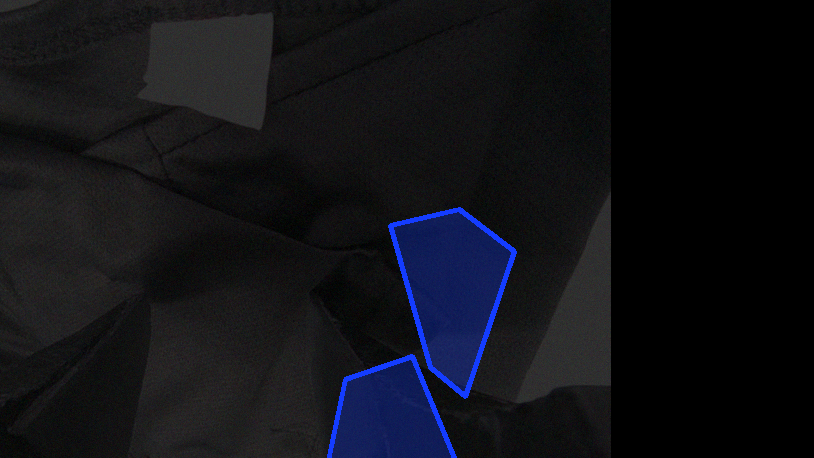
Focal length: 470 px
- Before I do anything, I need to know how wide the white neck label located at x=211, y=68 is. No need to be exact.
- 29mm
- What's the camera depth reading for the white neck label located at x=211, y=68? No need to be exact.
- 110mm
